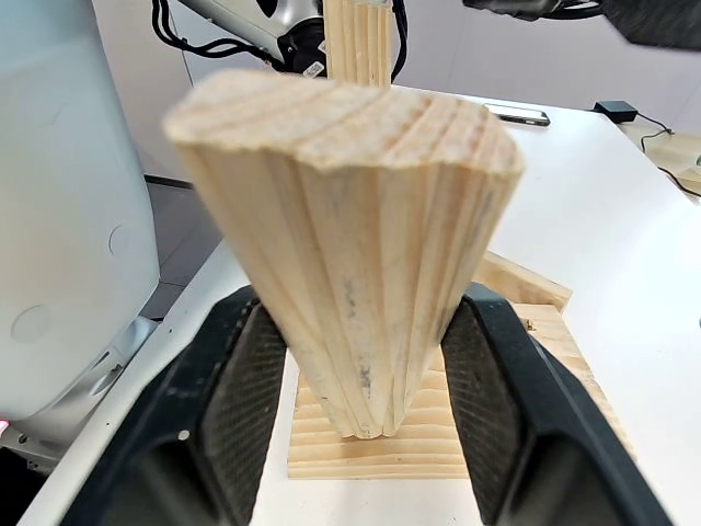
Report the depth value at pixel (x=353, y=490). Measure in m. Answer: about 0.21 m
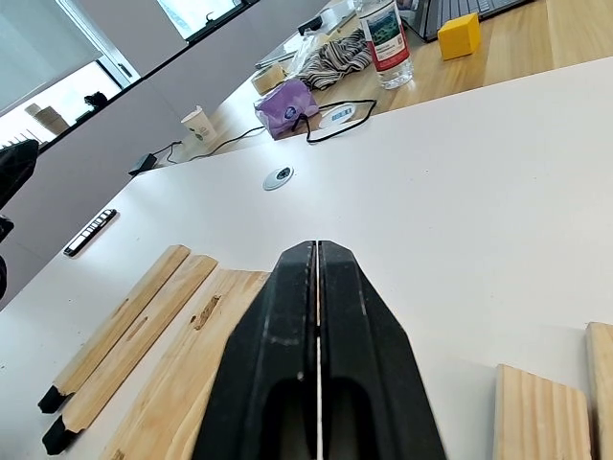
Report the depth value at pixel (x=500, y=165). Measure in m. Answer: about 0.27 m
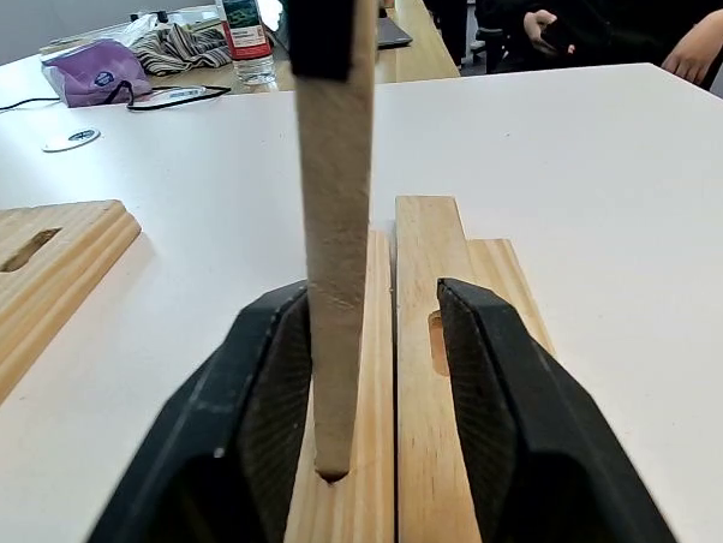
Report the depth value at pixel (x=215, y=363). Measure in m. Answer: about 0.07 m
